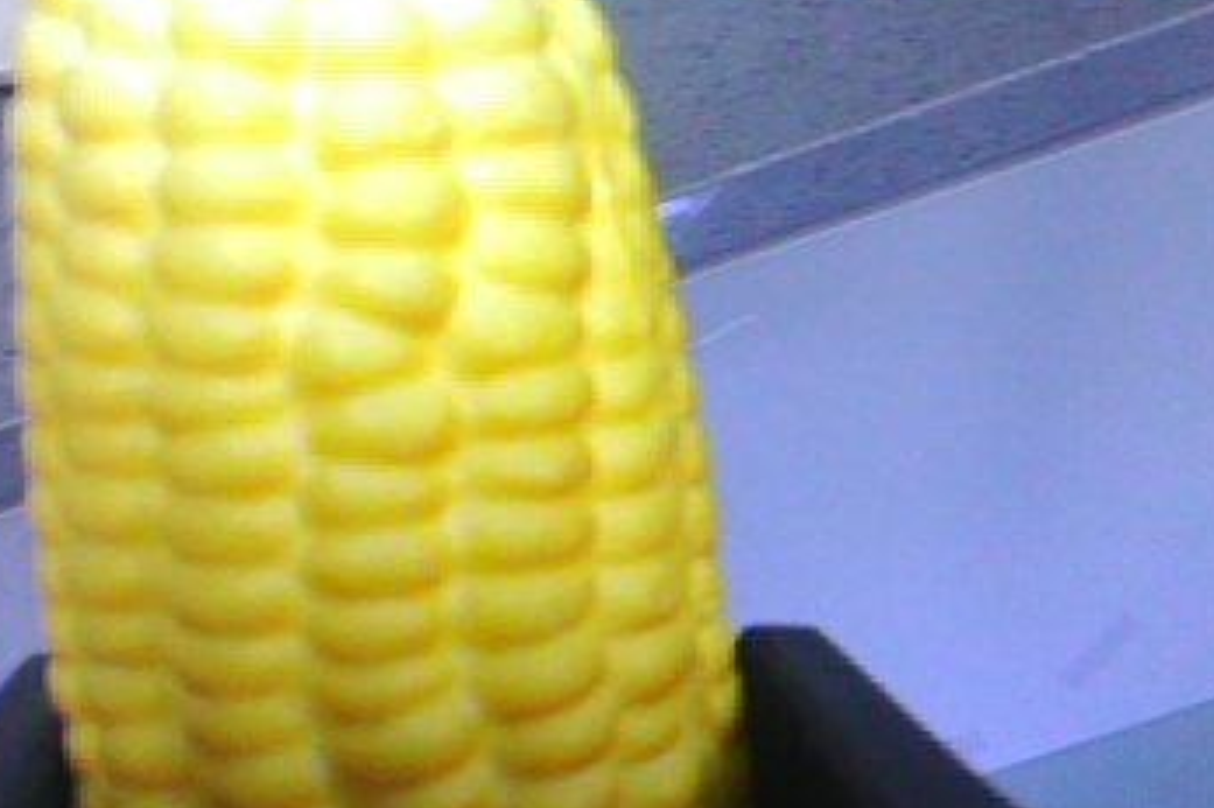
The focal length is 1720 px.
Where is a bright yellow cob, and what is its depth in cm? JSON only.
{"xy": [344, 431], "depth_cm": 8.9}
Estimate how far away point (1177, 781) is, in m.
1.159
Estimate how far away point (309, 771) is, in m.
0.092
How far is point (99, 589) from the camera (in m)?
0.095
